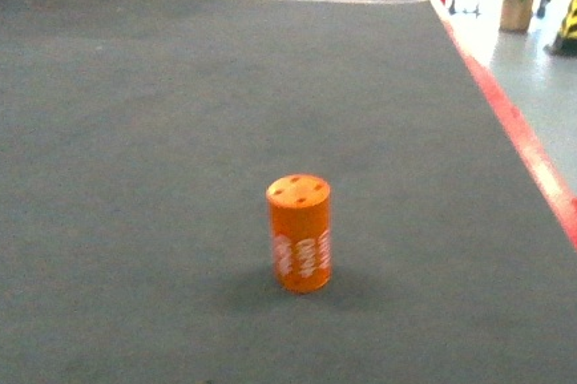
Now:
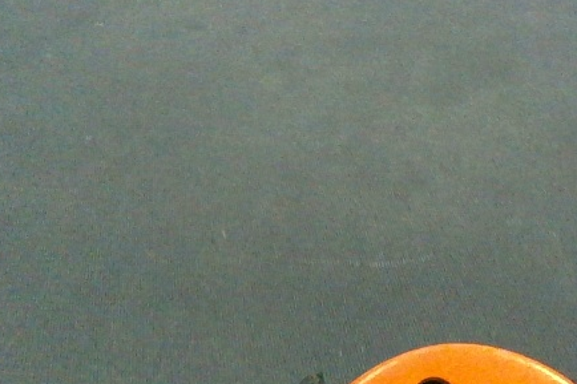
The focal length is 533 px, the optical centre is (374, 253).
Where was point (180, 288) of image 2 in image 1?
[149, 275]
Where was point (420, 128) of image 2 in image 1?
hidden
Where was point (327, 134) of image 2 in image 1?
[248, 199]
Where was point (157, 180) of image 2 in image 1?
[134, 222]
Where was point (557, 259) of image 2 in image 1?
[384, 256]
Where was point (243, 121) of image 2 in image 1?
[192, 192]
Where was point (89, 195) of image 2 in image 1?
[87, 231]
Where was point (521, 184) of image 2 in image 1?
[367, 221]
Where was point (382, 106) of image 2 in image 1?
hidden
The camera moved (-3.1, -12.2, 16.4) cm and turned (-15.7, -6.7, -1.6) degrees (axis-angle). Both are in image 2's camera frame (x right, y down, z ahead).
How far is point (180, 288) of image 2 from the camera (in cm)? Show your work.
In image 1: (149, 275)
Lens distortion: small
Without the rotation = (149, 275) rotated by (15.7, 6.7, 1.6) degrees = (216, 123)
Disparity in y = 123 − 288 = -165 px
Pixels from centre = 123 − 253 = -130 px
Depth = (focal length × move down − pixels from centre × move ahead) / disparity = (533 × (-12.2) − (-130) × 16.4) / (-165) = (-6502.6 − (-2132)) / (-165) = -4370.6 / (-165) = 26.5 cm
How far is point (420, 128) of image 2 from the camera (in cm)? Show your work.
In image 1: hidden, so can't triangulate
Depth ≈ 33.6 cm
